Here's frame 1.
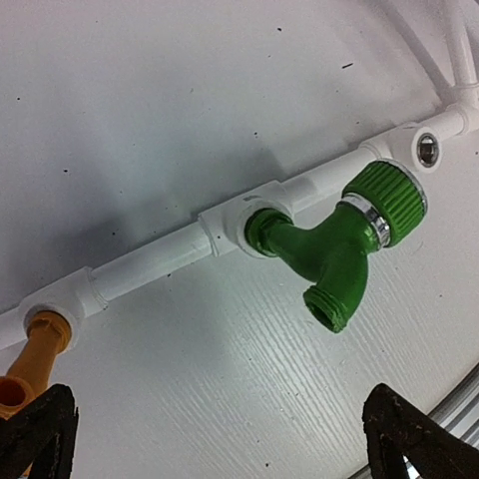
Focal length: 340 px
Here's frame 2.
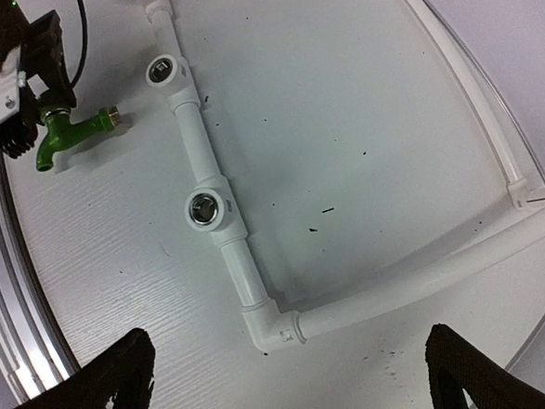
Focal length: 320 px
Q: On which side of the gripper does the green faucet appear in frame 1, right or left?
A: Right.
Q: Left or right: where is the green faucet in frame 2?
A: Left.
